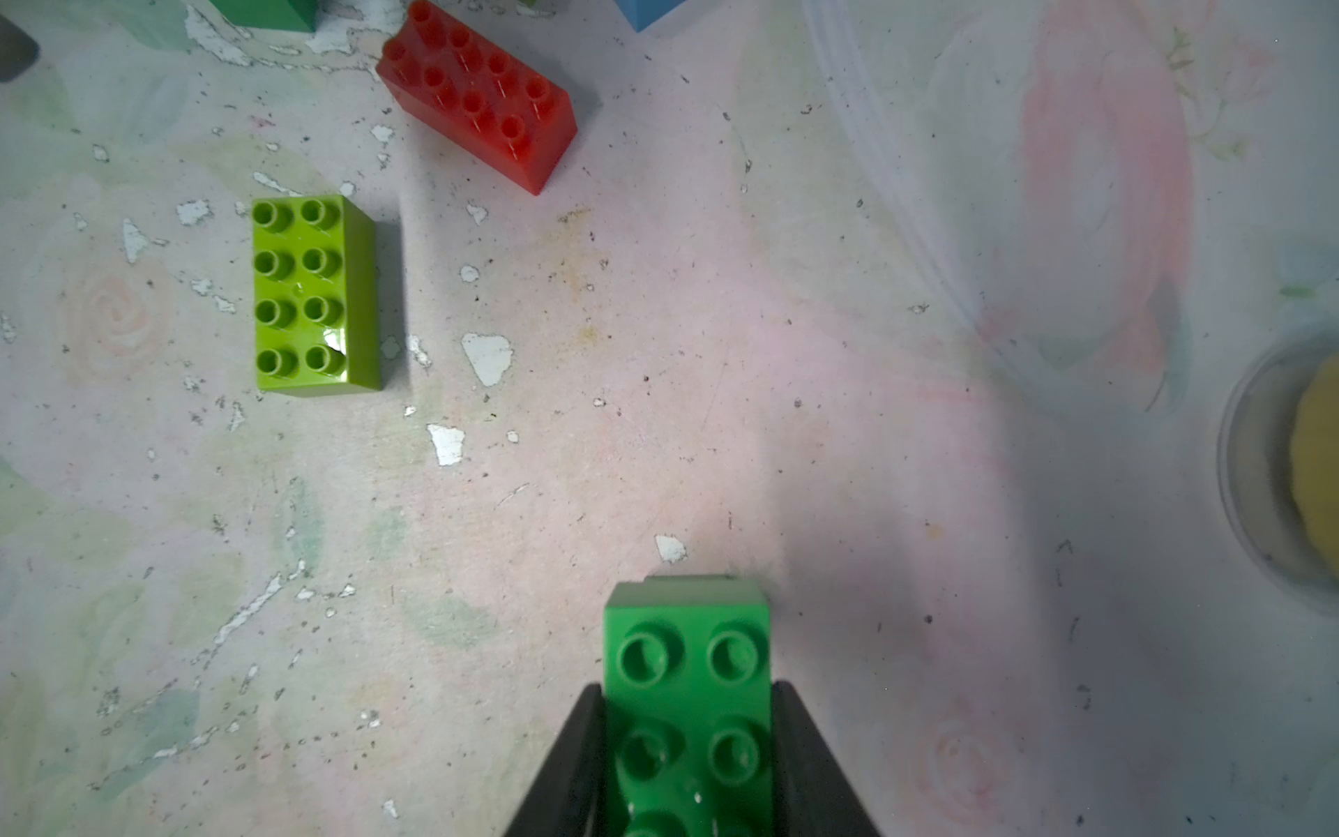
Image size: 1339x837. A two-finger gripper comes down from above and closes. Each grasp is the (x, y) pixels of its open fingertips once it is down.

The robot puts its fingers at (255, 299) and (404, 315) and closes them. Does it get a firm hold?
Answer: Yes

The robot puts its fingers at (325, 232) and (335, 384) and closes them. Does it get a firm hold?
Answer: No

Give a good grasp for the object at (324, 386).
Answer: [[321, 421], [356, 192]]

